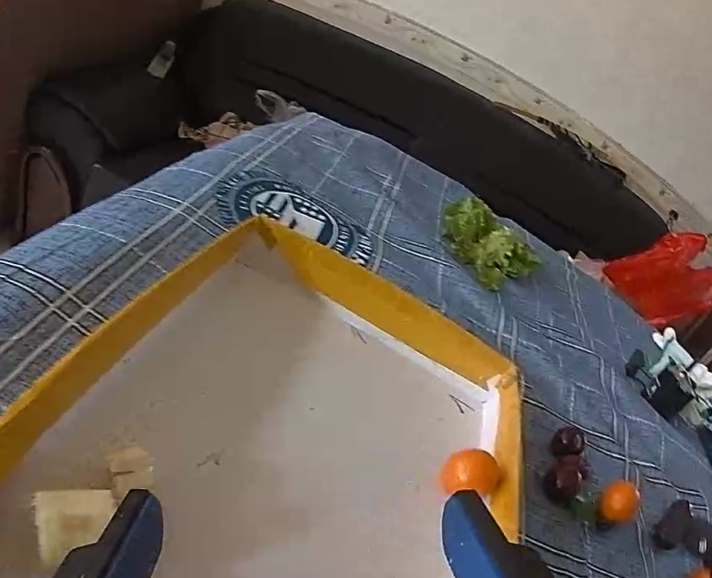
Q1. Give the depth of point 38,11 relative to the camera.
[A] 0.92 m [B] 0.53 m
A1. A

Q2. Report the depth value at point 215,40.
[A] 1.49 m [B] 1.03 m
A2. A

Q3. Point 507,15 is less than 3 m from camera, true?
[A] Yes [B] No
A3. A

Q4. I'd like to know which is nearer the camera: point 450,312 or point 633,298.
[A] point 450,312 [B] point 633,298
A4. A

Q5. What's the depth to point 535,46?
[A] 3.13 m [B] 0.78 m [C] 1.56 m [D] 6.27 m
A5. C

